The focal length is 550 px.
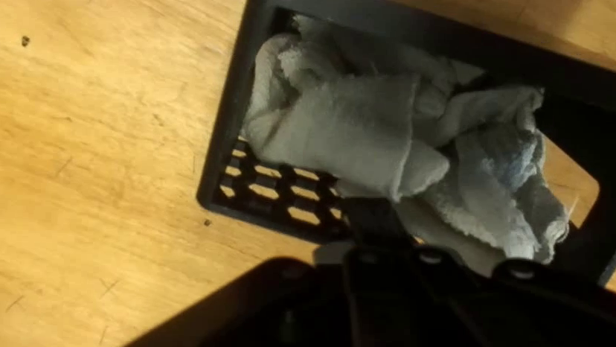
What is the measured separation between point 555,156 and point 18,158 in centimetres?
30.3

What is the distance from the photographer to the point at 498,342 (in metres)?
0.089

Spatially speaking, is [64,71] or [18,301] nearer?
[64,71]

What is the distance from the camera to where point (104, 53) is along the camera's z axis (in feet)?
0.942

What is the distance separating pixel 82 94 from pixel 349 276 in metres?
0.237

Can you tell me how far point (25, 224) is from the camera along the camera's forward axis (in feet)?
1.080

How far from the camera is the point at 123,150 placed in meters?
0.309

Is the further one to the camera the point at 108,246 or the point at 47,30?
the point at 108,246

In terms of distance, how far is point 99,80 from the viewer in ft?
0.961

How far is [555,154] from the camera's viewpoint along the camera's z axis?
30.3cm

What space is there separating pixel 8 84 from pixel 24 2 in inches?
1.88

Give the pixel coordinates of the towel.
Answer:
(341, 119)

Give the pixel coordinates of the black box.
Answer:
(386, 15)

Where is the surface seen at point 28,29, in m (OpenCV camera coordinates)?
(-0.151, -0.078, 0.283)

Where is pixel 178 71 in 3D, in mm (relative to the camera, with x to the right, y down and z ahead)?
(-70, -56, 290)

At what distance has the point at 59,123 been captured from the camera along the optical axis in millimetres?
303

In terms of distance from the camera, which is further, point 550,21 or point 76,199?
point 76,199

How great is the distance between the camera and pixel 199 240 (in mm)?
331
